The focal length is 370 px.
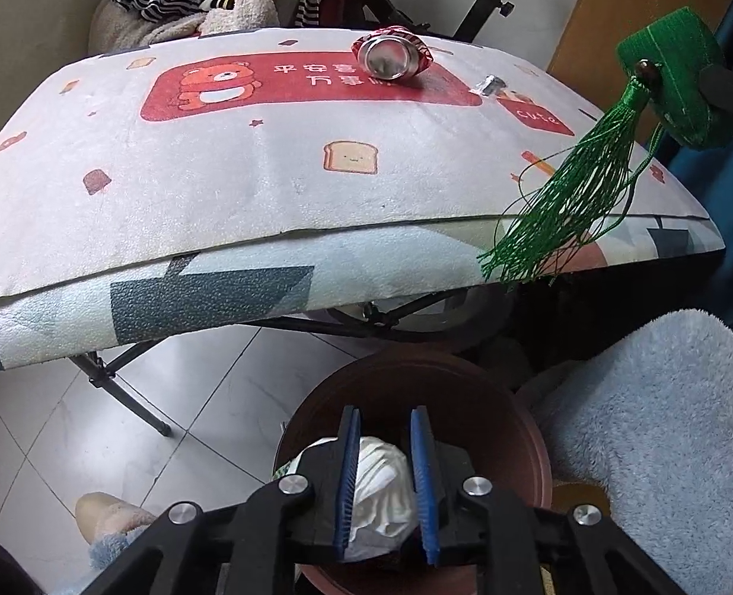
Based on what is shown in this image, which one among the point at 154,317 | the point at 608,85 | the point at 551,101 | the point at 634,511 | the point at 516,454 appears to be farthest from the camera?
the point at 608,85

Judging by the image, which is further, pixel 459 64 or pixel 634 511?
pixel 459 64

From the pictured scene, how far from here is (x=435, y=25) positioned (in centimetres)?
109.0

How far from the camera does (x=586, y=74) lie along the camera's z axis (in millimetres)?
583

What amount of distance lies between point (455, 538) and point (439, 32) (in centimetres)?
150.8

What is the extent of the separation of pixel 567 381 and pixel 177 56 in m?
0.686

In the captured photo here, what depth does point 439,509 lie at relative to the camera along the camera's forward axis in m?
0.068

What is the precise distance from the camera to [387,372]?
354 millimetres

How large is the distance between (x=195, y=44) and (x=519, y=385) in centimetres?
82.9

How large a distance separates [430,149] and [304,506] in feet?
0.913

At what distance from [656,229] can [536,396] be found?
268mm

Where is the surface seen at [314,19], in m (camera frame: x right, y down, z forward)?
(-0.129, -0.659, 0.672)

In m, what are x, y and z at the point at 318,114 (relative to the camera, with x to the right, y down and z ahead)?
(-0.043, -0.164, 0.294)

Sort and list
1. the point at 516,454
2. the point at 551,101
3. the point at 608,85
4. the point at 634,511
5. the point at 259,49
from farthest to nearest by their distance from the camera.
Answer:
the point at 608,85
the point at 551,101
the point at 259,49
the point at 516,454
the point at 634,511

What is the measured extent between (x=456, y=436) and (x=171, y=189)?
0.396m

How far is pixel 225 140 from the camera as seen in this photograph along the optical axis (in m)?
0.255

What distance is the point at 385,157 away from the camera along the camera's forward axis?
0.864 ft

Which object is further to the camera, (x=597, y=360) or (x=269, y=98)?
(x=597, y=360)

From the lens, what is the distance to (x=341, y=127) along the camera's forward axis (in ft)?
0.931

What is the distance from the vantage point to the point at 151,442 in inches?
21.62

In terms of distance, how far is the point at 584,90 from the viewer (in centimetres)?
61.2

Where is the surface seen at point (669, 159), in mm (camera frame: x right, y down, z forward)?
(664, -326, 558)

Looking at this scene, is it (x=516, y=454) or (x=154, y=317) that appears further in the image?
(x=516, y=454)
